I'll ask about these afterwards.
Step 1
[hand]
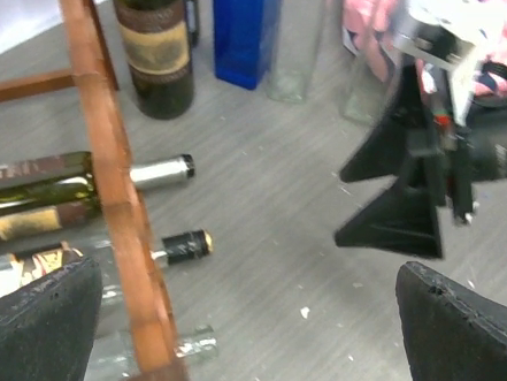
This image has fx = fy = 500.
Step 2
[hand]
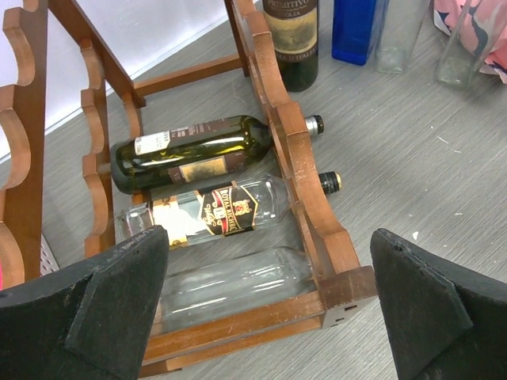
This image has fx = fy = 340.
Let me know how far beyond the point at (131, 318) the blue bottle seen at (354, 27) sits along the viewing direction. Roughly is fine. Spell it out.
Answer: fifteen inches
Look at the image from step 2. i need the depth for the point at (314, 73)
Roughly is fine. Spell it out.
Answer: twenty-one inches
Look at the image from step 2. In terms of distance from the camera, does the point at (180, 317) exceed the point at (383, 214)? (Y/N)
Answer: N
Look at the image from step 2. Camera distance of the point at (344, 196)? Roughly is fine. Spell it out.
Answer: eighteen inches
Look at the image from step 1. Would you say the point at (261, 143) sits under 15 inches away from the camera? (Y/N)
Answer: N
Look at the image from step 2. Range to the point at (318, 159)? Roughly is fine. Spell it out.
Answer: twenty inches
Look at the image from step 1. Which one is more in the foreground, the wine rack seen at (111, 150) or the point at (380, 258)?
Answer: the wine rack seen at (111, 150)
